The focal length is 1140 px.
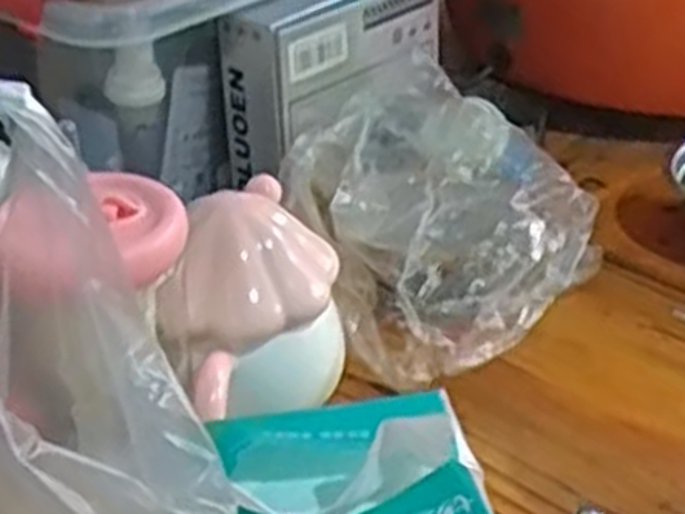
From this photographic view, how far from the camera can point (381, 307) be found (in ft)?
2.054

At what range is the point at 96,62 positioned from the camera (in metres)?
0.656

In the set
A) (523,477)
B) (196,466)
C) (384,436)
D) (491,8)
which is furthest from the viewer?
(491,8)

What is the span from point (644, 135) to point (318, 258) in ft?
1.362

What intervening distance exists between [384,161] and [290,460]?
0.252 metres

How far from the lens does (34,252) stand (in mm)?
377

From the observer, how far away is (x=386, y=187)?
66.0cm

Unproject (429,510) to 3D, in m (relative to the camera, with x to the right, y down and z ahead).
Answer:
(0.033, 0.097, 0.441)

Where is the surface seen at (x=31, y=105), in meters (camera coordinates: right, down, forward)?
(-0.094, -0.046, 0.342)

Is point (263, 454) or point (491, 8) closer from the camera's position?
point (263, 454)

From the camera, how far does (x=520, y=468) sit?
0.543 meters

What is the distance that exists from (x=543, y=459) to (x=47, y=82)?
364mm

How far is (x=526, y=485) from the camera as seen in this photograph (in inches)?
21.02

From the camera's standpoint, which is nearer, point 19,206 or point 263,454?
point 19,206

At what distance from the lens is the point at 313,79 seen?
0.677m

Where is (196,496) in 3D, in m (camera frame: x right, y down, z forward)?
(-0.046, 0.075, 0.360)

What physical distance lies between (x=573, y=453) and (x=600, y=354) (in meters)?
0.086

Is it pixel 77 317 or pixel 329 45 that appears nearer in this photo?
pixel 77 317

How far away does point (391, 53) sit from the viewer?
0.720 meters

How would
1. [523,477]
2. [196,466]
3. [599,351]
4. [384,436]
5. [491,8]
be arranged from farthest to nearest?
[491,8] > [599,351] > [523,477] > [384,436] > [196,466]

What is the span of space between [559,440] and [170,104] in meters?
0.300

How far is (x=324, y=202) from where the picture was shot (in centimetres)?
64.6

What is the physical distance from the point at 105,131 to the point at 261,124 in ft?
0.310
